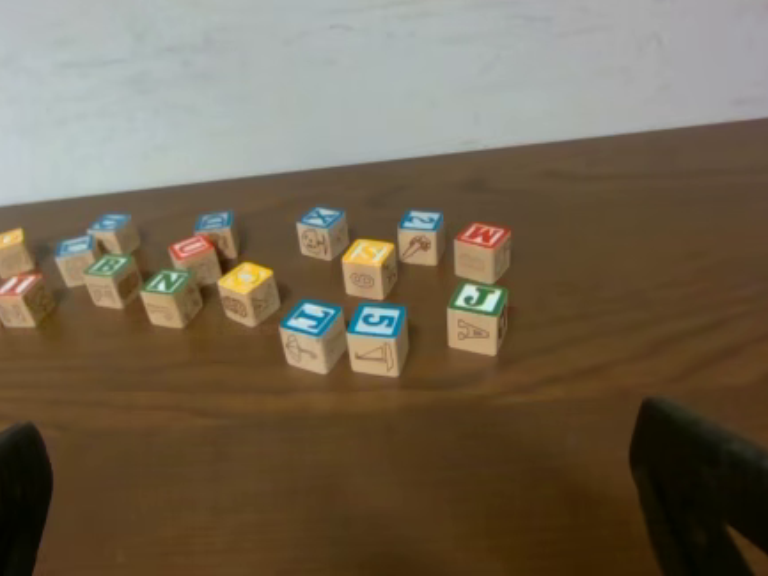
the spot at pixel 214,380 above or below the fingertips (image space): Above
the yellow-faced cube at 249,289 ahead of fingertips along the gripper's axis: 0.269 m
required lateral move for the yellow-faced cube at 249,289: Left
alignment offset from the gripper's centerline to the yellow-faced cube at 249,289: 0.052 m to the left, then 0.111 m down
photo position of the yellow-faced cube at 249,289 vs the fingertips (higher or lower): Higher
